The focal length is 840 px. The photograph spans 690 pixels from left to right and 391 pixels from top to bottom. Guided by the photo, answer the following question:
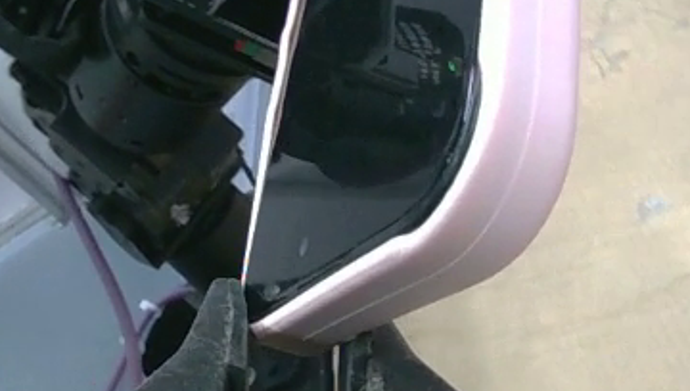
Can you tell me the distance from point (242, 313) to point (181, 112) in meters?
0.172

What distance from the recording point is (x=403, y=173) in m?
0.096

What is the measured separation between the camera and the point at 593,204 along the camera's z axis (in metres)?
0.412

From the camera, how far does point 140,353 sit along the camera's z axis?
55.4 cm

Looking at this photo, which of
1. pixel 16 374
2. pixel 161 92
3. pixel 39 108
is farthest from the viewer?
pixel 16 374

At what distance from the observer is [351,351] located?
11.1 centimetres

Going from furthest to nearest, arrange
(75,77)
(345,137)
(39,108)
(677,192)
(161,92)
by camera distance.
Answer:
1. (677,192)
2. (39,108)
3. (75,77)
4. (161,92)
5. (345,137)

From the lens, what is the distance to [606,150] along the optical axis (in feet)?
1.416

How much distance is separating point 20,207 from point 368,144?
95.1 centimetres

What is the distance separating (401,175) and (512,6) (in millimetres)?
23

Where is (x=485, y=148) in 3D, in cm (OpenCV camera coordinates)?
(1.3, -0.4, 8.1)

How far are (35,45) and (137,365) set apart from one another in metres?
0.291

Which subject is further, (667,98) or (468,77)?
(667,98)

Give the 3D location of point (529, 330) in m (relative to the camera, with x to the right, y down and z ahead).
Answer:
(0.084, 0.062, 0.381)

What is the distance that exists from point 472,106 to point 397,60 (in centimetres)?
3.0

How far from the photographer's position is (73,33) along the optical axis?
11.38 inches

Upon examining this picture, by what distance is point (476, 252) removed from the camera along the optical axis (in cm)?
8.7

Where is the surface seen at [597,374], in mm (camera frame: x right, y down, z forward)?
(103, 74, 344)

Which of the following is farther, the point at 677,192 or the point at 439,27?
the point at 677,192

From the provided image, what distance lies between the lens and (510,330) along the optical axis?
0.389 metres

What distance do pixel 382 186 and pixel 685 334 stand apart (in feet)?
0.891

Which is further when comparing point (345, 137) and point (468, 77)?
point (345, 137)

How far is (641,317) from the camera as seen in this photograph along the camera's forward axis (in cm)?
35.1
